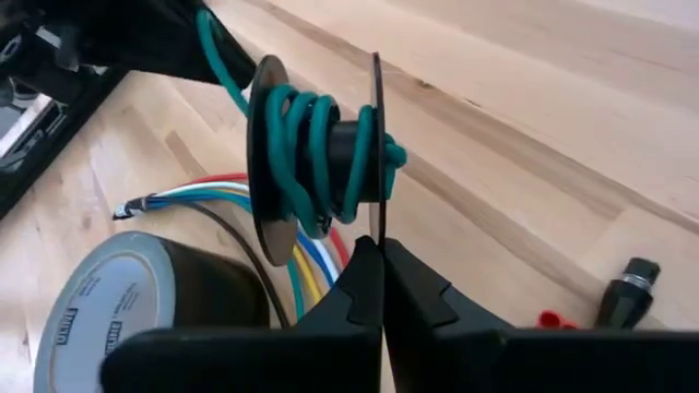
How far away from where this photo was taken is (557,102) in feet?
0.638

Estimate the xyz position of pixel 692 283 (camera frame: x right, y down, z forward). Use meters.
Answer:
(0.141, 0.037, 0.143)

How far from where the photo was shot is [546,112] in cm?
19.5

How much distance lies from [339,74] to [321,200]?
19.0cm

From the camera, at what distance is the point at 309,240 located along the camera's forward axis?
0.749ft

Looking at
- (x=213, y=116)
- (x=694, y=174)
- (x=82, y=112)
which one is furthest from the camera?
(x=82, y=112)

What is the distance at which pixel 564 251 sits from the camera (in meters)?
0.167

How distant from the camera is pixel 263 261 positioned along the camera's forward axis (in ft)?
0.793

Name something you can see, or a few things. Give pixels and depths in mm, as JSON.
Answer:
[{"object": "small black plug", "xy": [628, 287], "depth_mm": 140}, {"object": "small black spool", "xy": [332, 153], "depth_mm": 111}]

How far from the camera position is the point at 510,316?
0.167 m

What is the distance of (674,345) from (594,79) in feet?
0.662

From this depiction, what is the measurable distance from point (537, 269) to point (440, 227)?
0.170 feet

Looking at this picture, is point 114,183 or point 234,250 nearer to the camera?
point 234,250

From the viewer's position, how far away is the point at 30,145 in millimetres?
437

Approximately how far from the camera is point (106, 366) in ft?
0.113

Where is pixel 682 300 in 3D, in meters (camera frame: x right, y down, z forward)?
(0.137, 0.044, 0.143)

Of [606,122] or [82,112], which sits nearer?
[606,122]

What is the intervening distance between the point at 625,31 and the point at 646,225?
0.111 meters
